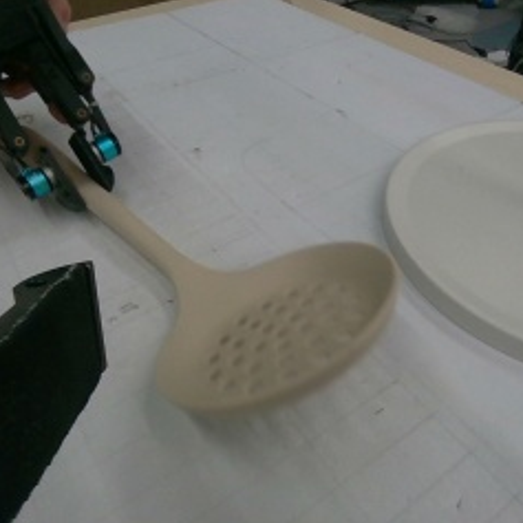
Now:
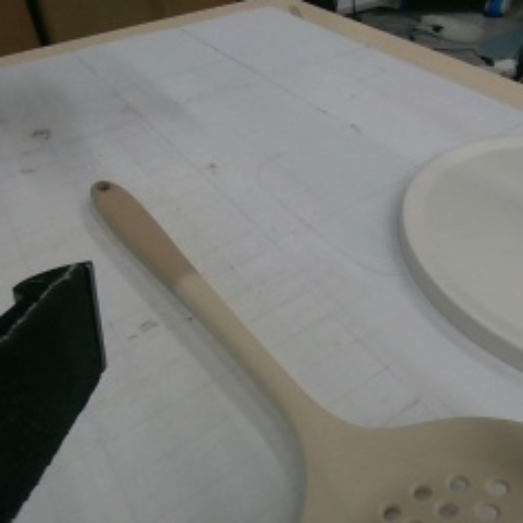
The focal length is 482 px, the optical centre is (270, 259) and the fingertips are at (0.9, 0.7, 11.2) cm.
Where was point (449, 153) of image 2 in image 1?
[434, 137]
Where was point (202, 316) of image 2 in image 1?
[184, 300]
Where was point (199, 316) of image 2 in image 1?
[180, 299]
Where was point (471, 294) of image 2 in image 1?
[452, 276]
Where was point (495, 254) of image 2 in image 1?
[477, 237]
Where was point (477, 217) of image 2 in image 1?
[461, 200]
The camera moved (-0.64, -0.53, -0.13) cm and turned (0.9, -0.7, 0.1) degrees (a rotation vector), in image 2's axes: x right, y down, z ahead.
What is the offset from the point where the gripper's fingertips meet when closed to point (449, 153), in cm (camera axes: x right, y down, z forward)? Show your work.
In image 1: (434, 137)
Lens distortion: small
Without the rotation = (434, 137) rotated by (-0.9, 0.7, -0.1) degrees = (440, 144)
Shift in x = 440 - 449 = -9 px, too small to triangulate
Depth ≈ 32.4 cm
Right of the camera = (x - centre x) × depth / focal length = (449 - 270) × 32.4 / 482 = 12.0 cm
Down from the camera = (y - centre y) × depth / focal length = (153 - 259) × 32.4 / 482 = -7.1 cm
Offset = (right, down, depth) - fingertips = (12.0, -7.1, 32.4) - (0.9, 0.7, 11.2) = (11.1, -7.8, 21.2) cm
Between the fingers? no
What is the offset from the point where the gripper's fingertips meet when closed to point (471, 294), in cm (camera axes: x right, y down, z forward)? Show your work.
In image 1: (452, 276)
Lens distortion: small
Without the rotation = (452, 276) rotated by (-0.9, 0.7, -0.1) degrees = (459, 283)
Shift in x = 459 - 471 = -12 px
Pixels from centre = 459 - 270 = 189 px
Depth = (focal length × move right - pixels from centre × move ahead) / shift = (482 × (-0.64) - 189 × (-0.13)) / (-12) = (-308.48 - (-24.57)) / (-12) = -283.91 / (-12) = 23.7 cm
Right of the camera = (x - centre x) × depth / focal length = (471 - 270) × 23.7 / 482 = 9.9 cm
Down from the camera = (y - centre y) × depth / focal length = (294 - 259) × 23.7 / 482 = 1.7 cm
Offset = (right, down, depth) - fingertips = (9.9, 1.7, 23.7) - (0.9, 0.7, 11.2) = (9.0, 1.0, 12.5) cm
Between the fingers? no
